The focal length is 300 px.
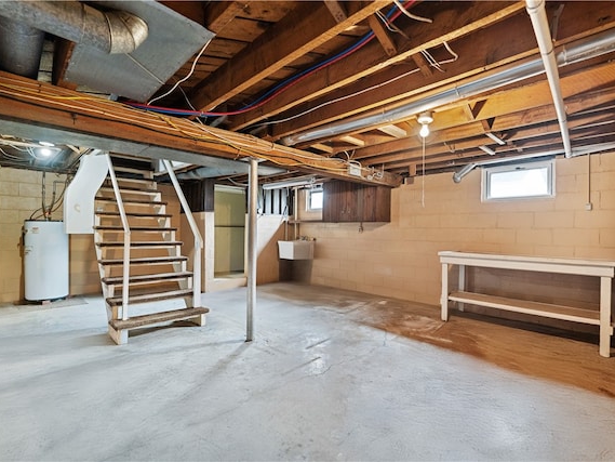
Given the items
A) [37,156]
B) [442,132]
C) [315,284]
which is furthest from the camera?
[315,284]

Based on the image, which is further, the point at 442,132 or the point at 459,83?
the point at 442,132

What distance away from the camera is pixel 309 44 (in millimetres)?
1522

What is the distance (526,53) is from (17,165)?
618cm

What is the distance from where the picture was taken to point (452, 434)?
1.67 metres

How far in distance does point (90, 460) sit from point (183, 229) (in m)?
4.82

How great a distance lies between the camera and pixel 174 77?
2.19 m

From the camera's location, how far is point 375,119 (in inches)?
94.4

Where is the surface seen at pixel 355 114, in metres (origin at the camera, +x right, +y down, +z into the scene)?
(0.39, -0.94, 2.44)

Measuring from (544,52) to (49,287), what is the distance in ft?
19.2

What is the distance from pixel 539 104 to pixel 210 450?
3.00 meters

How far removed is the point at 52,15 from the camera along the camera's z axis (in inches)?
48.4

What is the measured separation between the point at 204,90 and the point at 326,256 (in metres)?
4.30

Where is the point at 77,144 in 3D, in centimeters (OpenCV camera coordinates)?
(-187, -70, 257)

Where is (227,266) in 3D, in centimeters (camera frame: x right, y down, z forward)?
(-185, 83, 720)

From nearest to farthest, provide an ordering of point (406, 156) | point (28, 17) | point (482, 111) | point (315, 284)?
point (28, 17) → point (482, 111) → point (406, 156) → point (315, 284)

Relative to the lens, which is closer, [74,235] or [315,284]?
[74,235]

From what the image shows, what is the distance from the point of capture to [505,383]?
2.20 metres

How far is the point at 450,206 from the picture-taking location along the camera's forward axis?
14.4 feet

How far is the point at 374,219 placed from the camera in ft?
16.5

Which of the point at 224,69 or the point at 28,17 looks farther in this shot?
the point at 224,69

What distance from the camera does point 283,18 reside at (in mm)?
1592

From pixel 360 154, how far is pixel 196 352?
2844 mm
